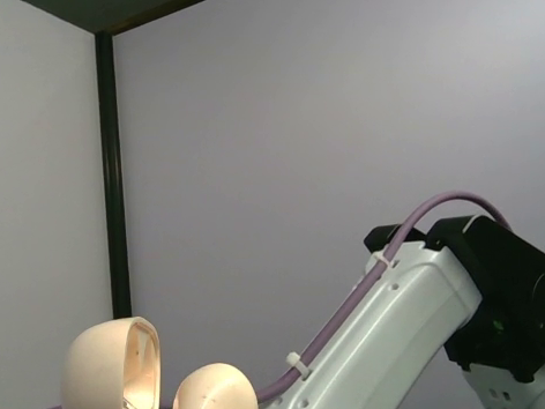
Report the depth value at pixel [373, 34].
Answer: 85.1cm
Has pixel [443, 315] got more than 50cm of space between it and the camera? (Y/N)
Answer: N
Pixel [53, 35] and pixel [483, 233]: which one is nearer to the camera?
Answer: pixel [483, 233]
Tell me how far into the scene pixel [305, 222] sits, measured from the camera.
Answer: 88.6cm
